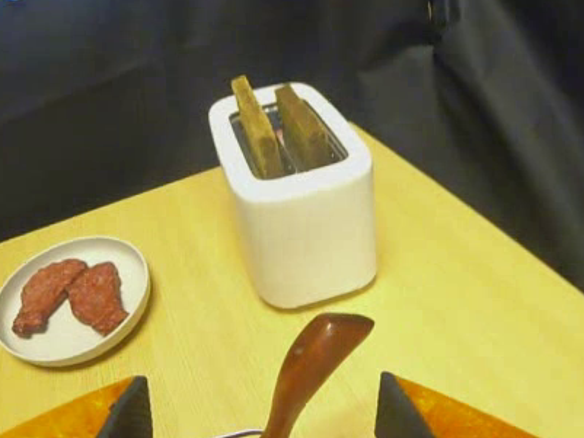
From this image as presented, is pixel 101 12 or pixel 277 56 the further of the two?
pixel 277 56

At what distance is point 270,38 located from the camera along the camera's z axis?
0.75 m

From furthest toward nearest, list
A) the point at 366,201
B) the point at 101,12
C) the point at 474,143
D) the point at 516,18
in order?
the point at 474,143 > the point at 516,18 > the point at 101,12 > the point at 366,201

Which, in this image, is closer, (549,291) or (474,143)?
(549,291)

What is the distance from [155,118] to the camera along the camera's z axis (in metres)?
0.71

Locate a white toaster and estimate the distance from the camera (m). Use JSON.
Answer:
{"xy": [297, 219], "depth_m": 0.378}

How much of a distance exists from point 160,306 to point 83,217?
0.850 feet

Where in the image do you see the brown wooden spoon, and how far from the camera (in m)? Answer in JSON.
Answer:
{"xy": [297, 386], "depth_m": 0.223}

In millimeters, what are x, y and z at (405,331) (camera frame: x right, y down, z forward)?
(106, 118, 416)

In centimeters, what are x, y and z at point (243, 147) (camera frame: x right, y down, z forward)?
(-4.3, -7.4, 42.2)

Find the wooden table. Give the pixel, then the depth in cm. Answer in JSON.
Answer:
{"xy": [494, 313], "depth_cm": 41.1}

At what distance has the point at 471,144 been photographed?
0.85 metres

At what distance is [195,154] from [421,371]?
1.839ft

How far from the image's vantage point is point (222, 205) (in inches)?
24.59

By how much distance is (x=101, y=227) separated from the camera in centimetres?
62.5

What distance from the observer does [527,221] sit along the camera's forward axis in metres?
0.81

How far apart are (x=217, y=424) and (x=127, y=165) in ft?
1.68

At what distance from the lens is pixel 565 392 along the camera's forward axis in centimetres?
32.7

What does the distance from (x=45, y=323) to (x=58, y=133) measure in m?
0.34

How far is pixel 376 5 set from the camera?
2.513 feet
